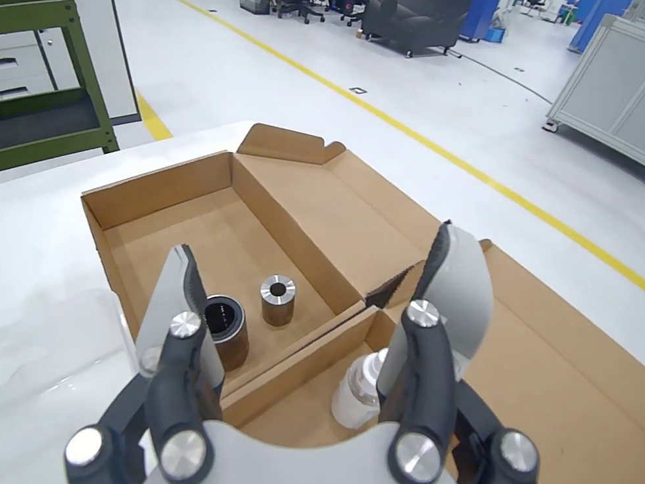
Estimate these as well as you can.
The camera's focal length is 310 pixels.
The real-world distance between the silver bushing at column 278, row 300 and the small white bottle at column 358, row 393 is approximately 5.2 inches.
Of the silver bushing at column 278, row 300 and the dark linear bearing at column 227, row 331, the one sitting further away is the silver bushing.
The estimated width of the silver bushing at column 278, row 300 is 1.4 inches.
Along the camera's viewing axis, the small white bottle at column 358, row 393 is 9.5 inches out.
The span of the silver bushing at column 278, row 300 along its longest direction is 2.4 inches.
